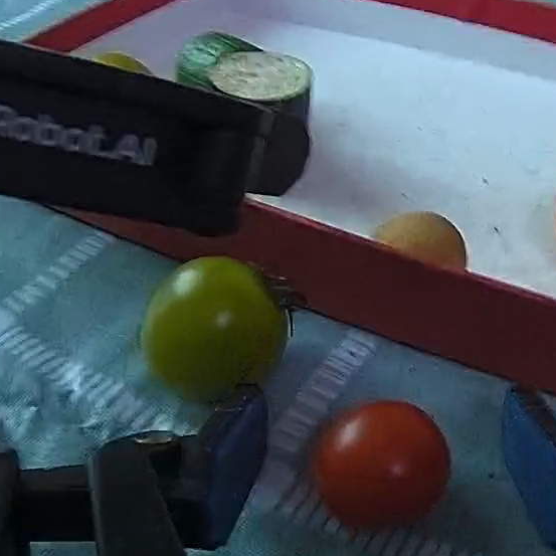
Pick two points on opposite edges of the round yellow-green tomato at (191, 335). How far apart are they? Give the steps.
Actual size ≈ 3.3 cm
Opposite edges: (142, 354), (278, 302)
Size in the image = sqrt((278 - 142)^2 + (354 - 302)^2) = 146 px
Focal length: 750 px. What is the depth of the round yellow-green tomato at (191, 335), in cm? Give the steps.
Depth = focal length * actual size / size in the image = 750 * 3.3 / 146 = 17.0 cm
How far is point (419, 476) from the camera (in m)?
0.13
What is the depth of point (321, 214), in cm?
23.7
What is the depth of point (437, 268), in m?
0.17
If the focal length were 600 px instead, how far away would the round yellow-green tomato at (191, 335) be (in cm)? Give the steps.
Depth = focal length * actual size / size in the image = 600 * 3.3 / 146 = 13.6 cm
